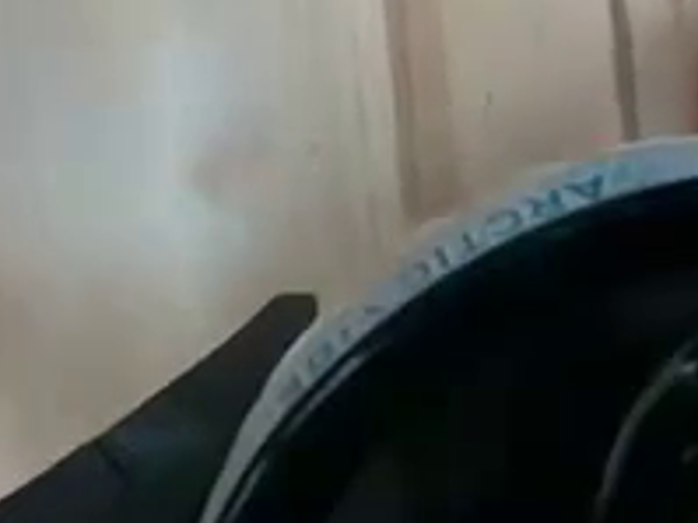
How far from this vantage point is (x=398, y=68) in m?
0.218

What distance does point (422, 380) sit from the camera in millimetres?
64

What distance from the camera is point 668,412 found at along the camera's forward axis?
6.1 centimetres

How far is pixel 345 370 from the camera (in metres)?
0.065

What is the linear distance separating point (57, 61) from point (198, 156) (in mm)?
30

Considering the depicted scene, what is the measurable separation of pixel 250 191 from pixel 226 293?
0.019m

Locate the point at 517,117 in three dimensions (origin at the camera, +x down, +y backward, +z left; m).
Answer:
(-0.028, -0.218, -0.033)

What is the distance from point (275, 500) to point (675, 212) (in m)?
0.027

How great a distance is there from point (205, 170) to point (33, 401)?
0.050m

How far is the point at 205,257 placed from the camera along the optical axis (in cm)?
21.8

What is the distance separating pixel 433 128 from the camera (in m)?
0.218

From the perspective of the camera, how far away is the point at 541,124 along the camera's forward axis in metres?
0.218

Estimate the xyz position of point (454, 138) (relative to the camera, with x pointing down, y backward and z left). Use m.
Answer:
(-0.023, -0.218, -0.021)

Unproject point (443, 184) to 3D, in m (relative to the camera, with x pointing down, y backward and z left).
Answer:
(-0.015, -0.218, -0.019)

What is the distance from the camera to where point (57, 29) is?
216 mm

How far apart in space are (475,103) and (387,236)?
0.030m

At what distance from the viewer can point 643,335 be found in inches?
2.44
